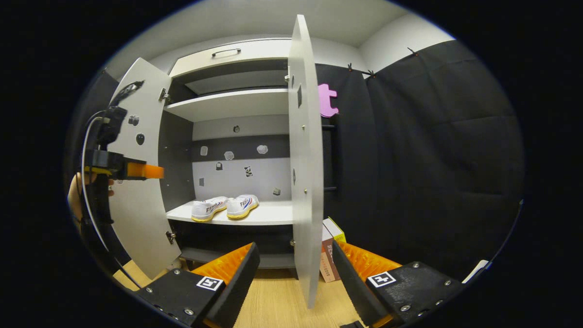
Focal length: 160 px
Input: Give me the depth of pixel x=259, y=149. Reply in plain English.
Output: The camera sees pixel x=259, y=149 at a depth of 71.6 centimeters.
Input: Give me the depth of pixel x=212, y=182. Reply in plain English.
Output: The camera sees pixel x=212, y=182 at a depth of 69.2 centimeters.
Input: Give me the depth of pixel x=252, y=134. Reply in plain English.
Output: The camera sees pixel x=252, y=134 at a depth of 71.2 centimeters.
Input: Give me the depth of pixel x=340, y=115. Reply in plain English.
Output: The camera sees pixel x=340, y=115 at a depth of 94.4 centimeters.
Input: Give me the depth of pixel x=205, y=90. Reply in plain English.
Output: The camera sees pixel x=205, y=90 at a depth of 63.0 centimeters.
Input: Give me the depth of pixel x=389, y=112. Reply in plain English.
Output: The camera sees pixel x=389, y=112 at a depth of 90.2 centimeters.
